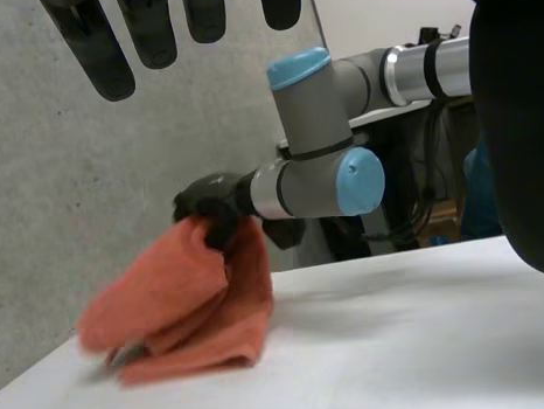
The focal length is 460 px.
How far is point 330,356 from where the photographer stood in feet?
1.558

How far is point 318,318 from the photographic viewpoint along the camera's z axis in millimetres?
567

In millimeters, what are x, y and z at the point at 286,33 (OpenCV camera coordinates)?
(69, -796, 2122)

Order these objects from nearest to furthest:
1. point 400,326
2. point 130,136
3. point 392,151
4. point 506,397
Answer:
point 506,397
point 400,326
point 130,136
point 392,151

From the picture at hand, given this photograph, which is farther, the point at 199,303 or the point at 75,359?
the point at 75,359

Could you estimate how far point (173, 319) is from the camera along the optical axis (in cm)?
56.1

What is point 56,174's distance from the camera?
0.861 metres

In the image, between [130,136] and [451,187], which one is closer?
[130,136]

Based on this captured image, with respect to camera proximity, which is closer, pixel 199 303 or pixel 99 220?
pixel 199 303

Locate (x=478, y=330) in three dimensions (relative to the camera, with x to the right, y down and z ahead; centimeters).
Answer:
(20.1, 12.2, 43.6)

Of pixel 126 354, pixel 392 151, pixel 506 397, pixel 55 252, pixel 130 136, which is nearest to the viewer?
pixel 506 397

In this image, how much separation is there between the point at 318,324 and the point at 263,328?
0.069 m

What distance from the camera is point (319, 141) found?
16.96 inches

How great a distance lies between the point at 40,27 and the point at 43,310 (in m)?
0.534

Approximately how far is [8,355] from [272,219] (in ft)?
1.614

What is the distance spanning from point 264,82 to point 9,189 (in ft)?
3.870

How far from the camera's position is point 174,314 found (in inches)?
21.89

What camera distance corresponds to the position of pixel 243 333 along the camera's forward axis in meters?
0.558

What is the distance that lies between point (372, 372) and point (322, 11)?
2.437 m

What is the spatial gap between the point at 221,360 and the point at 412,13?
2317 millimetres

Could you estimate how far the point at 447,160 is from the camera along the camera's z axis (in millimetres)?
2179

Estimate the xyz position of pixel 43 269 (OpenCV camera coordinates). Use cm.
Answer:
(-39.0, 11.1, 80.1)

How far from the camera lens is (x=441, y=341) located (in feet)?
1.434
